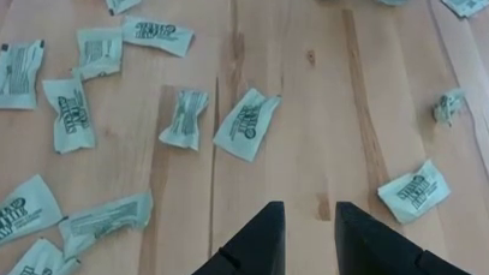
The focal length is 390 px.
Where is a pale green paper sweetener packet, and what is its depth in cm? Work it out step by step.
Position in the image: (244, 126)
Endpoints: (229, 113), (266, 130)
Span in the image = sqrt((266 - 229)^2 + (130 - 113)^2) = 41 px
True span ≈ 3.3 cm
Depth = focal length * true span / span in the image = 390 * 3.3 / 41 = 31.4 cm
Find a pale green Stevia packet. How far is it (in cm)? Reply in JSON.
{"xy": [28, 213], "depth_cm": 25.0}
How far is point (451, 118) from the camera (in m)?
0.350
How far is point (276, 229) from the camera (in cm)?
8.7
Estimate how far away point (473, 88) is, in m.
0.374
